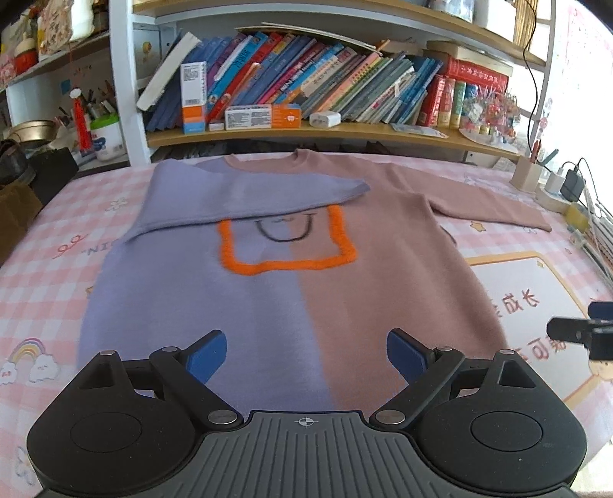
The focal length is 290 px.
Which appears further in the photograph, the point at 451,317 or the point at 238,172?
the point at 238,172

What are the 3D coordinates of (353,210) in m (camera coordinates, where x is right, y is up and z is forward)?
(0.055, 0.065, 0.341)

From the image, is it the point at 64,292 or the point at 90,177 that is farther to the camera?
the point at 90,177

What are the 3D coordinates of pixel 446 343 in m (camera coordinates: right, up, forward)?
(0.113, -0.064, 0.209)

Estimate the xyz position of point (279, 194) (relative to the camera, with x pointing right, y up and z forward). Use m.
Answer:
(-0.036, 0.089, 0.355)

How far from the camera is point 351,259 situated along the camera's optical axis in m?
0.278

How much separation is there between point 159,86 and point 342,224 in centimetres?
40.2

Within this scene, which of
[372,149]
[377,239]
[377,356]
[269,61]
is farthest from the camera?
[372,149]

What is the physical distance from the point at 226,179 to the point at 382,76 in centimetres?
40.6

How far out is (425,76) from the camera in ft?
1.649

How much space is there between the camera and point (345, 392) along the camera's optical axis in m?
0.179

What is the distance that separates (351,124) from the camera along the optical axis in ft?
1.814

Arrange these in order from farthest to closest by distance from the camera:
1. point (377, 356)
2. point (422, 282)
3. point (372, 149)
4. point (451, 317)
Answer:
point (372, 149), point (422, 282), point (451, 317), point (377, 356)

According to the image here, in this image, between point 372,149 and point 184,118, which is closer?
point 184,118

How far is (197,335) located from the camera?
0.206m

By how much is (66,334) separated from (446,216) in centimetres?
48.0

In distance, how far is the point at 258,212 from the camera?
324mm

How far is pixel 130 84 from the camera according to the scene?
364mm

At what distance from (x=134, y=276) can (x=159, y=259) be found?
1.26 inches

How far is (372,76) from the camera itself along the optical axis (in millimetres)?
499

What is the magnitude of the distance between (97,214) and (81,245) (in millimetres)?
77

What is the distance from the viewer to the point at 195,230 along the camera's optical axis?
30.3cm

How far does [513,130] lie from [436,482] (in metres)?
0.820
